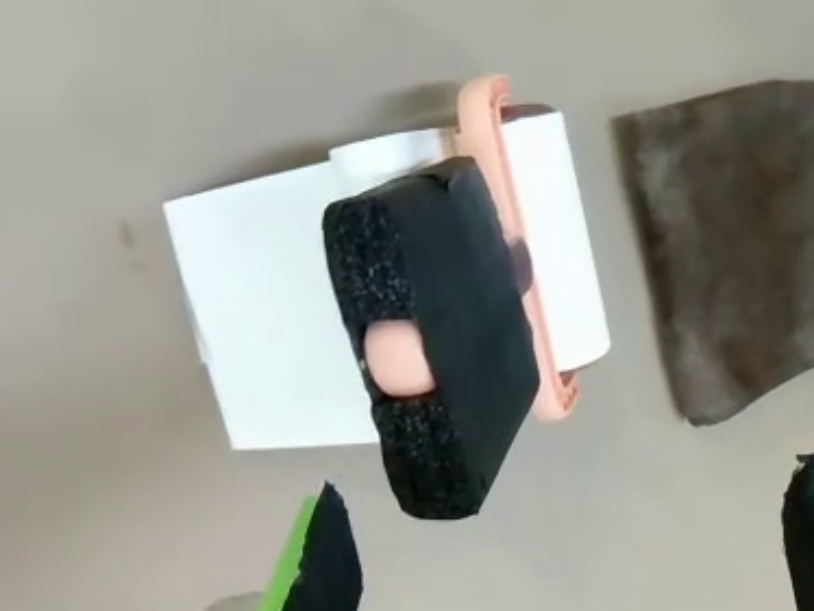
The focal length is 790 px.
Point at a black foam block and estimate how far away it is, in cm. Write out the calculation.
Position in the image: (414, 246)
Edge pixels: (396, 182), (487, 495)
Apparent span = sqrt((487 - 396)^2 + (495 - 182)^2) = 326 px
Actual span: about 8.0 cm
Distance = focal length * actual span / apparent span = 790 * 8.0 / 326 = 19.4 cm
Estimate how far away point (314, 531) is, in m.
0.118
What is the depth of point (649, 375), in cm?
39.9
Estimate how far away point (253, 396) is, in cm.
29.1
